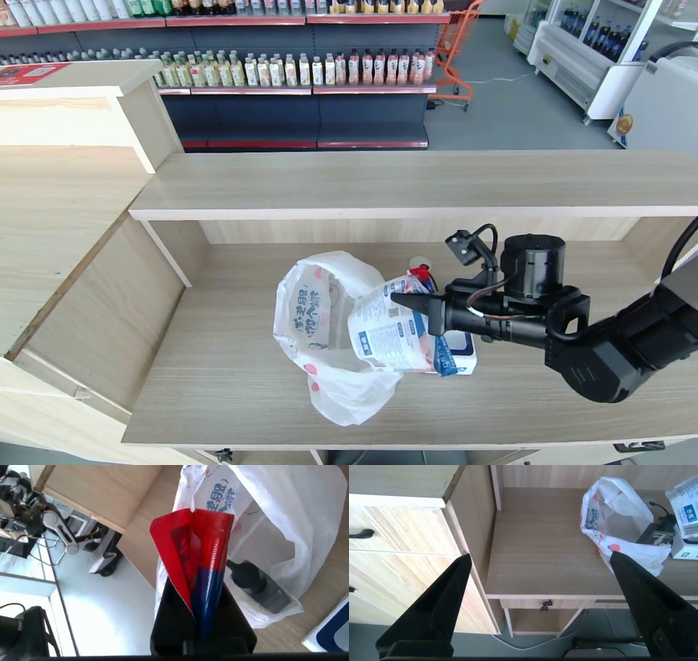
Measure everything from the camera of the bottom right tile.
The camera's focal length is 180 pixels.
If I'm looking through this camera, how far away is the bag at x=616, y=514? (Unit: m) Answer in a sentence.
The camera is 0.647m from the bag at x=616, y=514.
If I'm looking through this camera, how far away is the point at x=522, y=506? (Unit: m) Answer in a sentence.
The camera is 0.674m from the point at x=522, y=506.
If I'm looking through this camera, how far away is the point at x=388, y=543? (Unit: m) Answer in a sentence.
The camera is 0.381m from the point at x=388, y=543.
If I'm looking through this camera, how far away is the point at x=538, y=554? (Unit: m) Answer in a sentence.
The camera is 0.552m from the point at x=538, y=554.
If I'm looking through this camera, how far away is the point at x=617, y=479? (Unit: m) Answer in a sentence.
The camera is 0.504m from the point at x=617, y=479.
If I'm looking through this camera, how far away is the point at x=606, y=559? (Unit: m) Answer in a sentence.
The camera is 0.514m from the point at x=606, y=559.
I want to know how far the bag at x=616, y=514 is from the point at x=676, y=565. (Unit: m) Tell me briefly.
Somewhere around 0.249m.
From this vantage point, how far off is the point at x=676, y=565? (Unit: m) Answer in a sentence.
The camera is 0.545m from the point at x=676, y=565.
